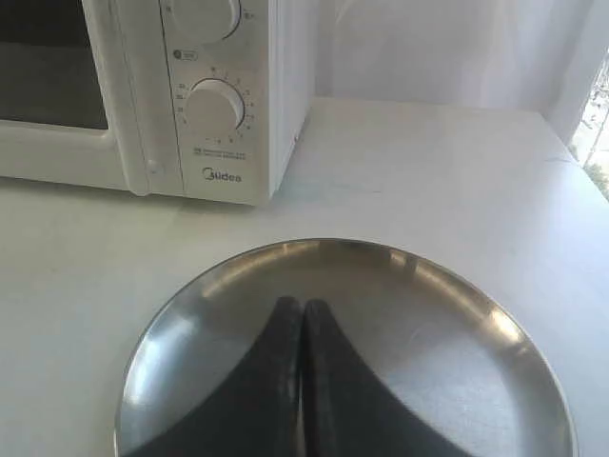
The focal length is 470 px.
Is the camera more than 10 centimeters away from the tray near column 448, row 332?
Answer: Yes
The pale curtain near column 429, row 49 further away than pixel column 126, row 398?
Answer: Yes
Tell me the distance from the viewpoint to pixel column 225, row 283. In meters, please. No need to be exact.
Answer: 0.33
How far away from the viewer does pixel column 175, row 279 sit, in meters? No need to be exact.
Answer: 0.37
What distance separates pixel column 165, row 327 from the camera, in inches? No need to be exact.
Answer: 12
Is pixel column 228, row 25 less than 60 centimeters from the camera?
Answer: Yes
